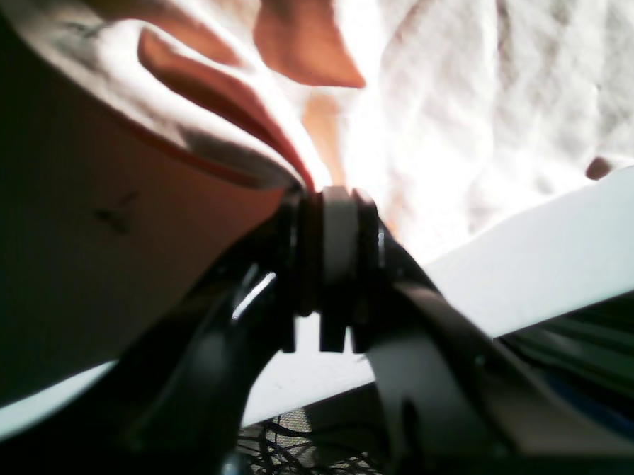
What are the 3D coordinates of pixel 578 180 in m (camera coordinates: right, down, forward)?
(0.120, -0.026, 0.175)

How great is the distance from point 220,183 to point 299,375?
0.085 meters

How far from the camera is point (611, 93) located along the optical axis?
17.2cm

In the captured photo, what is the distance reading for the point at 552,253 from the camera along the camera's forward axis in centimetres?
17.4

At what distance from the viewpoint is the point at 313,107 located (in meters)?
0.154

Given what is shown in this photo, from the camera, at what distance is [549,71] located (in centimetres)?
16.8

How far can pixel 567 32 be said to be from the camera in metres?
0.167

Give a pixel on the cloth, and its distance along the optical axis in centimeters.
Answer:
[496,88], 16.6 centimeters

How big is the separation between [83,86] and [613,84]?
0.227 meters

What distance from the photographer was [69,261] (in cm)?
16.0

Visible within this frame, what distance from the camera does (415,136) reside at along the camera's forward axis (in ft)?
0.518

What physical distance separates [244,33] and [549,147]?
5.54 inches

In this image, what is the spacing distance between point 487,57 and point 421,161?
2.18 inches

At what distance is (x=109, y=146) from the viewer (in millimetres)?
160

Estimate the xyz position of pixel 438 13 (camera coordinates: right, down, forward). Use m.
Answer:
(0.051, -0.094, 0.161)
